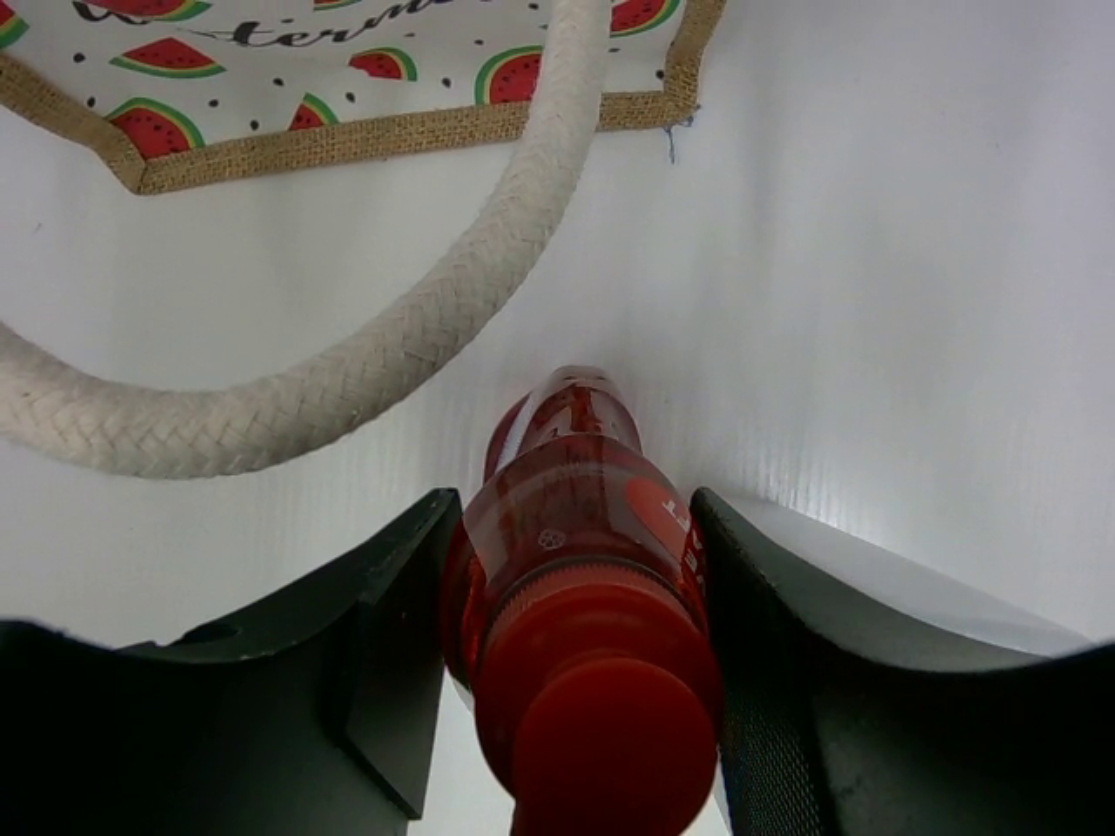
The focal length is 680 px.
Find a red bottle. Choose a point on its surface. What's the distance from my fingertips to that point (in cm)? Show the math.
Where the fingertips would meet: at (570, 506), depth ~ 14.9 cm
Red bottle: at (575, 626), depth ~ 8.2 cm
Forward = object depth - fingertip depth = 8.2 - 14.9 = -6.7 cm
Right of the fingertips ~ 0.0 cm
Down from the fingertips ~ 0.6 cm
Straight-line distance = sqrt(forward**2 + right**2 + down**2) = sqrt((-6.7)**2 + 0.0**2 + 0.6**2) = 6.7 cm
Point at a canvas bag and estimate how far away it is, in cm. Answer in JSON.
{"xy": [133, 431], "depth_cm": 7.4}
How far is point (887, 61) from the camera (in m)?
0.269
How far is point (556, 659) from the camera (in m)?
0.080
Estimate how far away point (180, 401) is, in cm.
7.5
